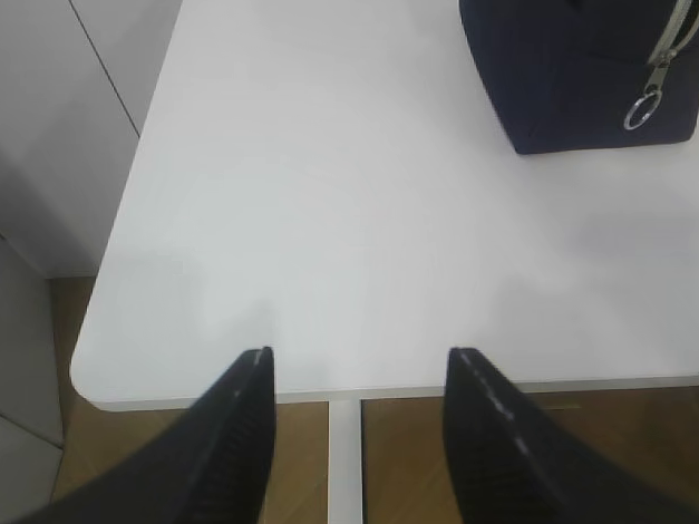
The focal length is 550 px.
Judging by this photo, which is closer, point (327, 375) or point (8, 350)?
point (327, 375)

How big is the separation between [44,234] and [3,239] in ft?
0.222

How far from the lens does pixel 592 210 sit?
0.349 meters

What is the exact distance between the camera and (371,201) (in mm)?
359

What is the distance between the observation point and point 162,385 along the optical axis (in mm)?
289

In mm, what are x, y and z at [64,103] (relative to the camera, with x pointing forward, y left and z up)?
(809, 421, 235)

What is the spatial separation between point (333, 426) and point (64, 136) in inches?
24.87

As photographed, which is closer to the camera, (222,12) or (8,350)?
(222,12)

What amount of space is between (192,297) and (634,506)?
284 mm

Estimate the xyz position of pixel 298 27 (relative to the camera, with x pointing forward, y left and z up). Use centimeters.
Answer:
(47.8, 4.5, 20.7)

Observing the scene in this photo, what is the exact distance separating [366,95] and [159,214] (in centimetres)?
18.0

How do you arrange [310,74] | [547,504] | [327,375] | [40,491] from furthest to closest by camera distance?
[40,491] → [310,74] → [327,375] → [547,504]

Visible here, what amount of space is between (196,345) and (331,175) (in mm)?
146

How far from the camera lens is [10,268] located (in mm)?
1024

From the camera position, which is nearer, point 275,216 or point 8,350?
point 275,216

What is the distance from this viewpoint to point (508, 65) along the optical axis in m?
0.383

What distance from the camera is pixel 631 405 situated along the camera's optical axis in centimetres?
93.9

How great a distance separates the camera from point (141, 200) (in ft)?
1.205

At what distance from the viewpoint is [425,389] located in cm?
28.4

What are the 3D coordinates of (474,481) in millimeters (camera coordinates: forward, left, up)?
(99, -22, -39)

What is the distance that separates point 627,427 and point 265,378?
97.1cm

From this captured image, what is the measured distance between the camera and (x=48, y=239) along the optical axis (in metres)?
1.042

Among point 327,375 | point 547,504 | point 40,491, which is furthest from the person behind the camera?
point 40,491
